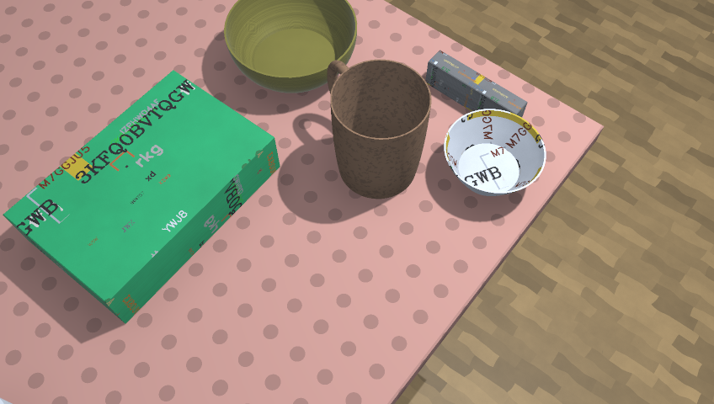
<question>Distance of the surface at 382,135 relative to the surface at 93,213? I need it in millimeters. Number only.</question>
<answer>286</answer>
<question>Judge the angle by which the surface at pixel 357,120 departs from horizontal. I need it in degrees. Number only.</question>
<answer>86</answer>
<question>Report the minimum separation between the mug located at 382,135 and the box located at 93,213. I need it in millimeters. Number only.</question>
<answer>54</answer>
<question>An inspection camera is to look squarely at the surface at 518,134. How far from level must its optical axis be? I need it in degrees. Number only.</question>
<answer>26</answer>
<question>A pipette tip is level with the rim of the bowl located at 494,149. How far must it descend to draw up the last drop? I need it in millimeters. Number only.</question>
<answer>33</answer>
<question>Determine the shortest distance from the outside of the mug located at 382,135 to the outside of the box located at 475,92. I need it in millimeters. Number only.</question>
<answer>73</answer>
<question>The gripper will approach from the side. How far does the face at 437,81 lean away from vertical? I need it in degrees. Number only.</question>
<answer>0</answer>
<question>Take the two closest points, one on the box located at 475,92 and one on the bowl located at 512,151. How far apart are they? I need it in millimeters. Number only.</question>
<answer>6</answer>
